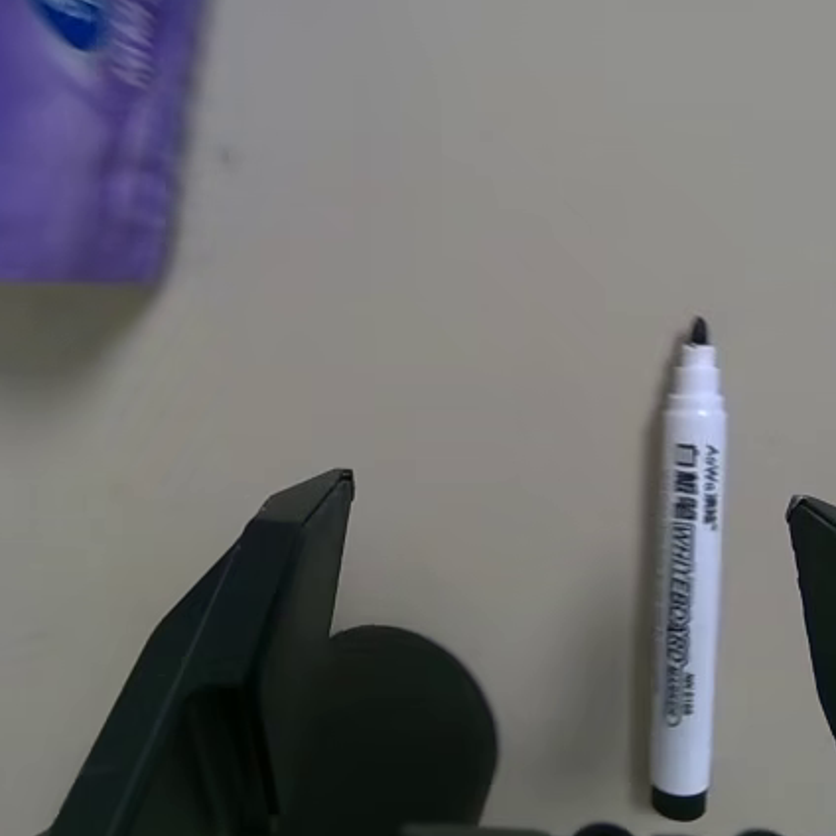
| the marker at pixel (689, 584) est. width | 1.5 centimeters |
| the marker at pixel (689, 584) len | 12.1 centimeters |
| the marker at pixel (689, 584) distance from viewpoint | 18.1 centimeters |
